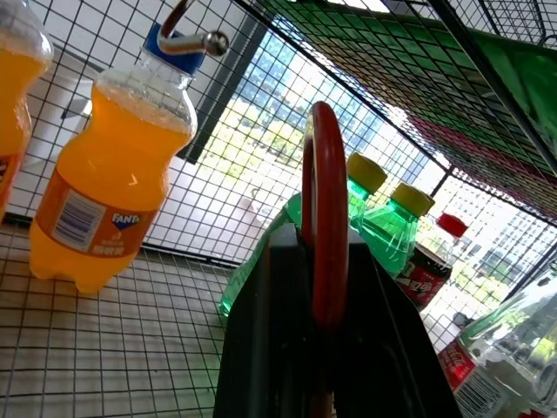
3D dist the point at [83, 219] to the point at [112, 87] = 73 mm.
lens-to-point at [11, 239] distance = 224 mm.
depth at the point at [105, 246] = 193 mm.
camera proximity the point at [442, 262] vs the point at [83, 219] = The point at [83, 219].
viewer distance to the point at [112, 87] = 178 mm.
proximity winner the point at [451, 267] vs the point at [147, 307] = The point at [147, 307].
